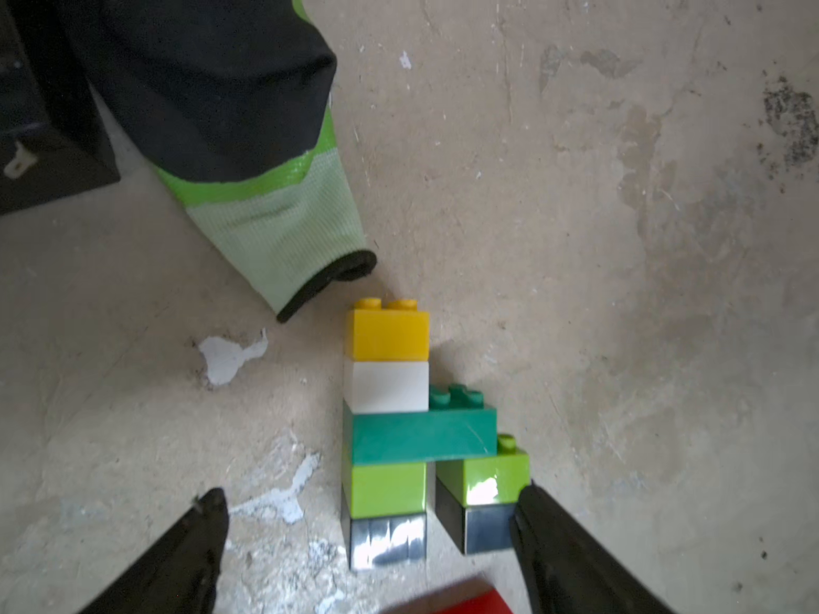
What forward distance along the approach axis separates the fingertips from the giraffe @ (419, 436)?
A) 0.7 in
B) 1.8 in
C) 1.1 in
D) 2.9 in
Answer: B) 1.8 in
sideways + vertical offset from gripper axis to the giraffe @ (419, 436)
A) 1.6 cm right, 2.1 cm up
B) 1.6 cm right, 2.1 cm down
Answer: B) 1.6 cm right, 2.1 cm down
